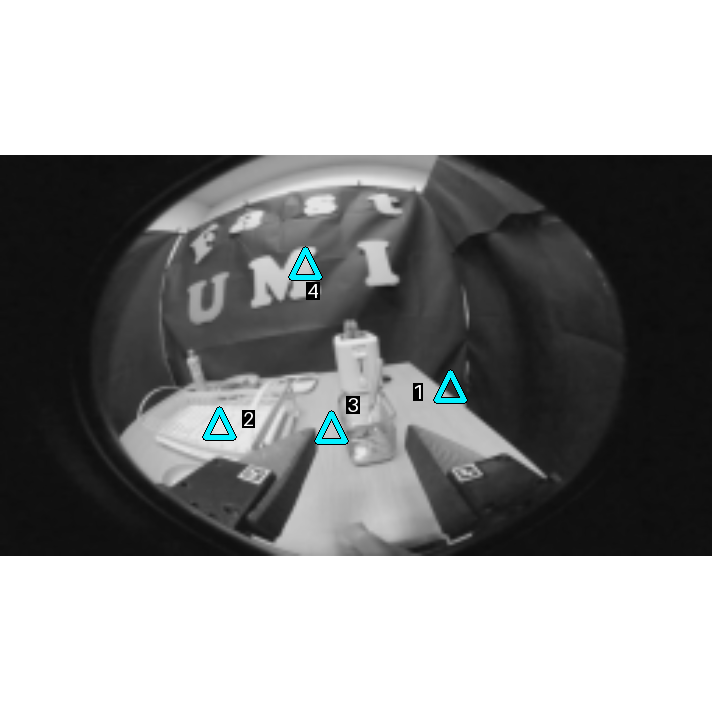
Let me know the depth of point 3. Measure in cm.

about 34.2 cm

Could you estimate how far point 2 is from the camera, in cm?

about 31.5 cm

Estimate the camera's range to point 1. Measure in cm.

about 87.1 cm

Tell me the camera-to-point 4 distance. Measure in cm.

about 69.0 cm

